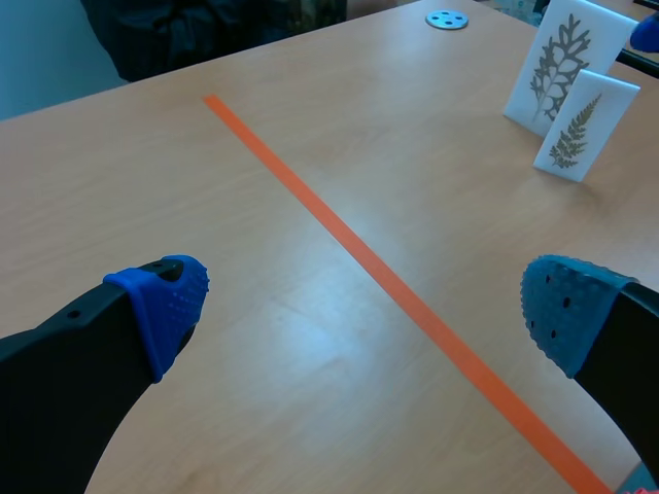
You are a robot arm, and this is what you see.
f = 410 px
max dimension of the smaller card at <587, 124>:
11 cm
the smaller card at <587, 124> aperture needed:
6 cm
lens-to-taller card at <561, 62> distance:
45 cm
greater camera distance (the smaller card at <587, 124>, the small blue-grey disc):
the small blue-grey disc
